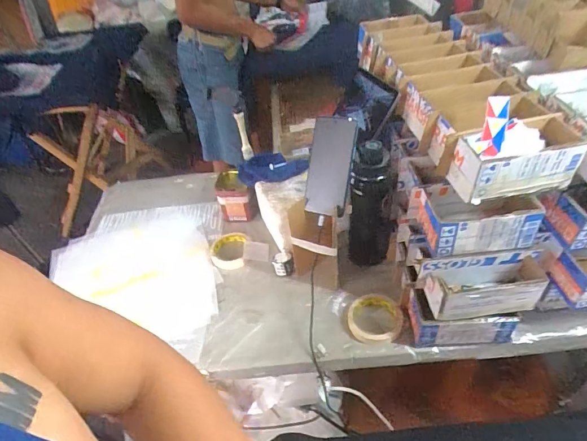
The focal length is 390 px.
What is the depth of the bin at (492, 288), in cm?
60.0
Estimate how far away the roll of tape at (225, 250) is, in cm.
86.5
